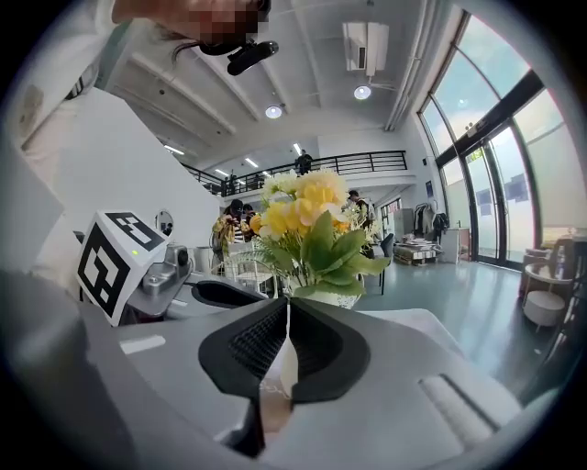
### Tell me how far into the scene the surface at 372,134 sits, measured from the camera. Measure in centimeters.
I'd say 416.3 centimeters.

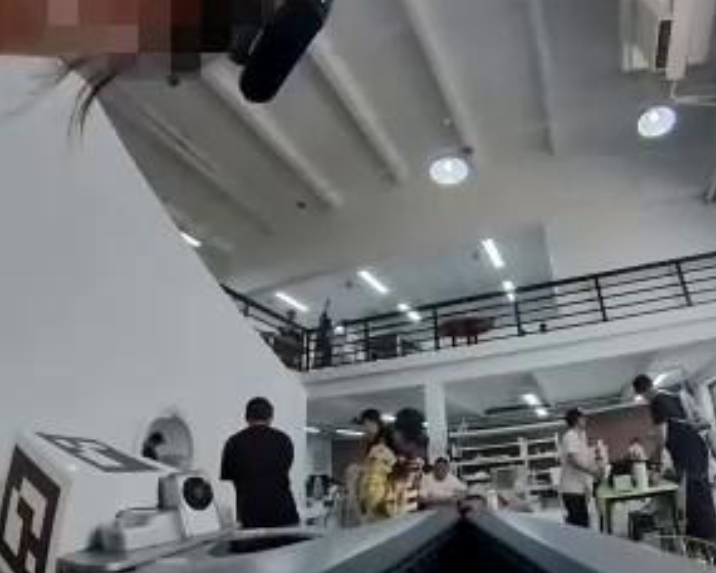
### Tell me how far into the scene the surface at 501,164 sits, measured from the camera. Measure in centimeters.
I'd say 619.4 centimeters.

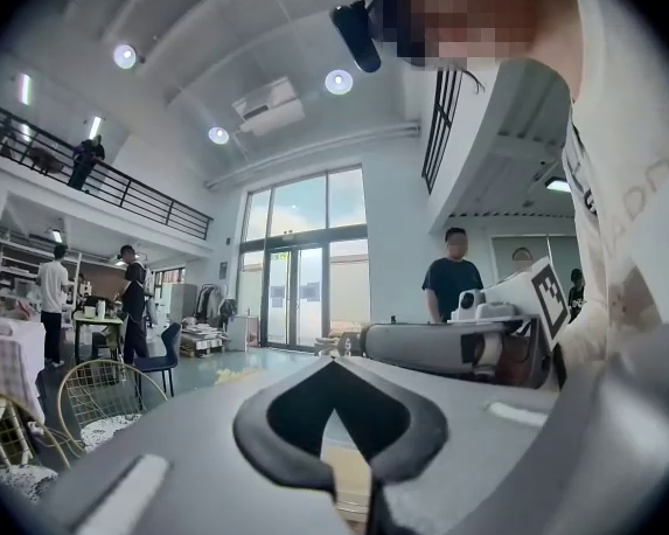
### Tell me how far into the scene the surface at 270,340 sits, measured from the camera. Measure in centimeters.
I'd say 376.5 centimeters.

